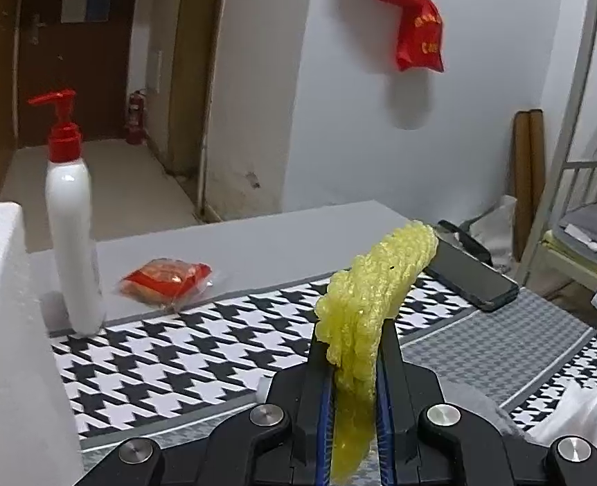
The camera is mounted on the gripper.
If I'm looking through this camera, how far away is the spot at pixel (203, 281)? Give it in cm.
40.6 cm
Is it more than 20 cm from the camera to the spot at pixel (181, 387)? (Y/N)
Y
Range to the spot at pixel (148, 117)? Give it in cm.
327.6 cm
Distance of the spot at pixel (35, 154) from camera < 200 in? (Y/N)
Y
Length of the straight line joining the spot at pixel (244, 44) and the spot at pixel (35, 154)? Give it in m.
2.338 m
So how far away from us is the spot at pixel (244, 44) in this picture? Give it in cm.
162.9 cm
